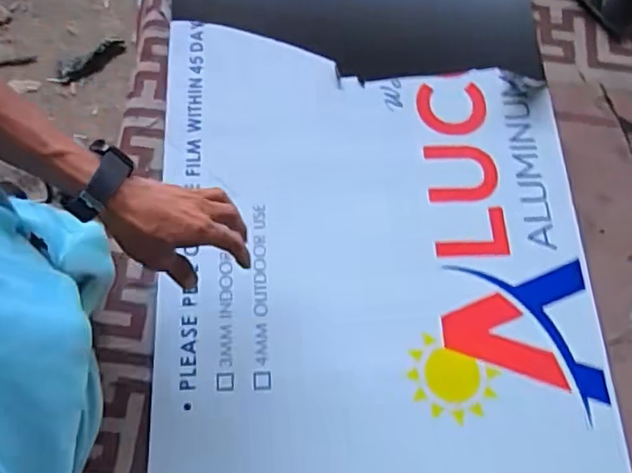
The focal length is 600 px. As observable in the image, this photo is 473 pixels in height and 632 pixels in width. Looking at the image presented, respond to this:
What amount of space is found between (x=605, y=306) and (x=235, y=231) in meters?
0.40

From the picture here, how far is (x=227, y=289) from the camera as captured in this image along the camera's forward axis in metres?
0.62

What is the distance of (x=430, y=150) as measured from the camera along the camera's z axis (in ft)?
2.24

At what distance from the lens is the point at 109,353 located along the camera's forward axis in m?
0.60

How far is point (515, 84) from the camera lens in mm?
709

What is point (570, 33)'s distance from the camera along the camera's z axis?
733 mm

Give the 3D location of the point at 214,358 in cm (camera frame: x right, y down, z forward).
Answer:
(-10.3, 11.7, 60.9)

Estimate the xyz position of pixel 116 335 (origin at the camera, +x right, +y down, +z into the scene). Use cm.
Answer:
(-19.9, 9.5, 60.0)

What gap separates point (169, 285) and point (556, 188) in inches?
17.23

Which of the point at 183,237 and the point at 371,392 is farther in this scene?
the point at 371,392

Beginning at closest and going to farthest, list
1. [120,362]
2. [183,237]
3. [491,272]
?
1. [183,237]
2. [120,362]
3. [491,272]

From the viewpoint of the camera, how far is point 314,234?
0.65 meters

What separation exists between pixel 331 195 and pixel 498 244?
186 mm

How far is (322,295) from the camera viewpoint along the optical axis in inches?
24.92

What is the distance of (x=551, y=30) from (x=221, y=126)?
1.411 ft

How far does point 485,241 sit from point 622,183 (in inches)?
7.25

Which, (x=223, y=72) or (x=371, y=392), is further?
(x=223, y=72)

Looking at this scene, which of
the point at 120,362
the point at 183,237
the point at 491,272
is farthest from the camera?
the point at 491,272

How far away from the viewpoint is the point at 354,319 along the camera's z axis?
629 millimetres

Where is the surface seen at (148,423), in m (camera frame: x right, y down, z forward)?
(-0.161, 0.173, 0.588)

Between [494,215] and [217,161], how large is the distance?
12.21 inches

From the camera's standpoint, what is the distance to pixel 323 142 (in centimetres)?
67.0

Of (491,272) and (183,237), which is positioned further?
(491,272)
